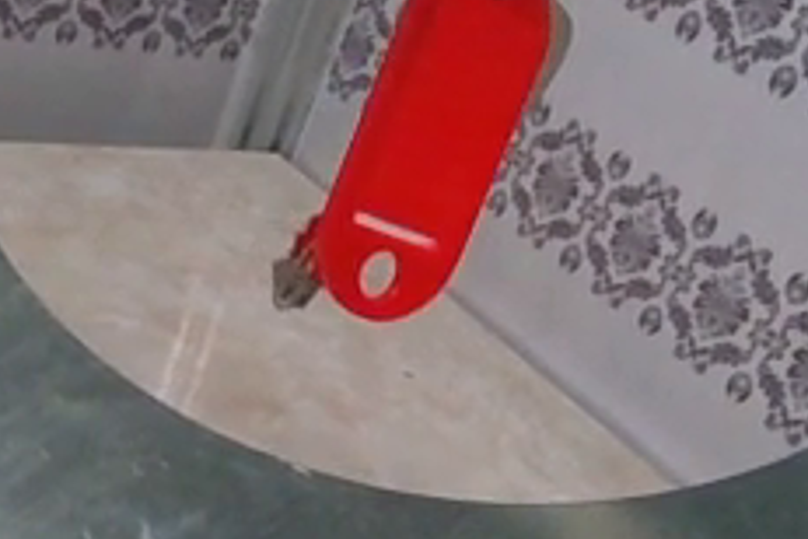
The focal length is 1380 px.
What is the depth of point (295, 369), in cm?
62.7
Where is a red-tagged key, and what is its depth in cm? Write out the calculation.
Location: (473, 26)
Edge pixels: (368, 100), (503, 160)
Span in pixels = √((503 - 368)² + (160 - 100)²) = 148 px
Real span ≈ 1.8 cm
Distance = focal length · real span / span in pixels = 1380 · 1.8 / 148 = 16.8 cm
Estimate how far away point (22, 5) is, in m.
0.76
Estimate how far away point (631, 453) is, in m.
0.67
